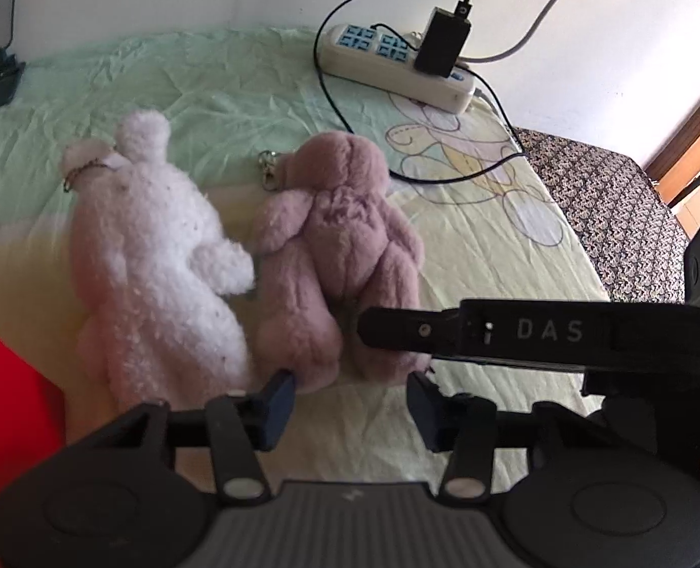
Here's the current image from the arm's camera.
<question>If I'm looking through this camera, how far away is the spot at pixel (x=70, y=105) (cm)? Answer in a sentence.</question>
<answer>Relative to the camera, the spot at pixel (x=70, y=105) sits at a depth of 25.0 centimetres.</answer>
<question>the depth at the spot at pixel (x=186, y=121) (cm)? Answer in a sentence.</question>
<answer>In this image, the depth of the spot at pixel (x=186, y=121) is roughly 26.6 centimetres.</answer>
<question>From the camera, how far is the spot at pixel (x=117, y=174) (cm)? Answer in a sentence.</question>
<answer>The range from the camera to the spot at pixel (x=117, y=174) is 13.8 centimetres.</answer>
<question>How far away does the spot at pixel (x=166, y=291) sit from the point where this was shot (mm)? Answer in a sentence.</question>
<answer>The distance between the lens and the spot at pixel (x=166, y=291) is 136 millimetres.</answer>
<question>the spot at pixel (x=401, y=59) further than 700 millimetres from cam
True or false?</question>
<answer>false</answer>
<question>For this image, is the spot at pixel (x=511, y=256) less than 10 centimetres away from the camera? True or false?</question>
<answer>false</answer>
